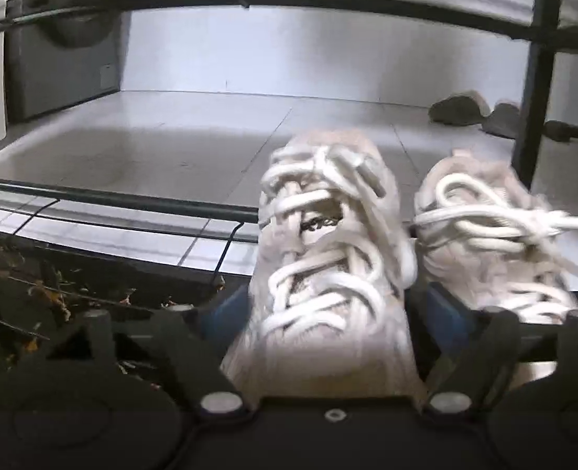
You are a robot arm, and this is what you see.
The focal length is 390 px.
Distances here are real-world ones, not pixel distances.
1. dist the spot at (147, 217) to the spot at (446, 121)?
941 mm or so.
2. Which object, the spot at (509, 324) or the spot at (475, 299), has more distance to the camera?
I'd go with the spot at (475, 299).
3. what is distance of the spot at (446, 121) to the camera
It's about 1068 mm away.
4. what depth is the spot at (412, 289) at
I'd say 122 mm.
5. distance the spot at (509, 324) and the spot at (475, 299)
My estimate is 70 mm.
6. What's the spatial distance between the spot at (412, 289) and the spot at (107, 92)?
1536 mm or so.
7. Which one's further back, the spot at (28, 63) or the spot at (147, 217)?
The spot at (28, 63) is further away.
